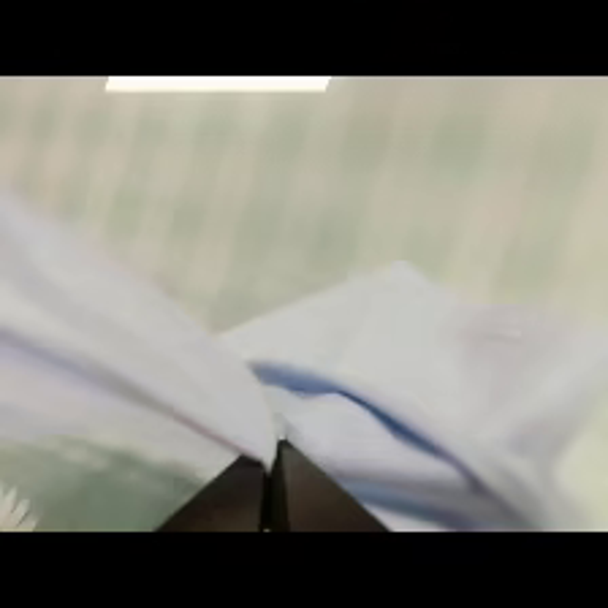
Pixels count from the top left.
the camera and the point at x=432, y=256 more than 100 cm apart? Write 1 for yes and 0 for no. 0
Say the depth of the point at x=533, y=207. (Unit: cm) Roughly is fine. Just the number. 47
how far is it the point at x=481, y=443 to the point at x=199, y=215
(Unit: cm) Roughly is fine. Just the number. 33
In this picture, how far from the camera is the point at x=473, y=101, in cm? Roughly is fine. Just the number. 50
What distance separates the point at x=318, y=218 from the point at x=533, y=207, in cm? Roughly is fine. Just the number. 17
